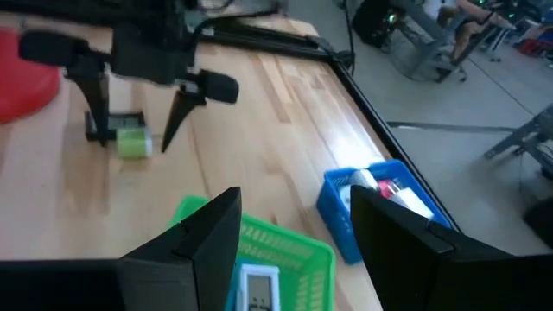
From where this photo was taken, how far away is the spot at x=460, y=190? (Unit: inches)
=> 82.3
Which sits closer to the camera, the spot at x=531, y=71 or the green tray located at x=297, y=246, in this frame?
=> green tray located at x=297, y=246
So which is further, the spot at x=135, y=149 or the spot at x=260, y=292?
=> spot at x=135, y=149
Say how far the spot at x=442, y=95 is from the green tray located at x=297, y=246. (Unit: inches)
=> 137.5
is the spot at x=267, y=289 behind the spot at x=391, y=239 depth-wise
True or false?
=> True
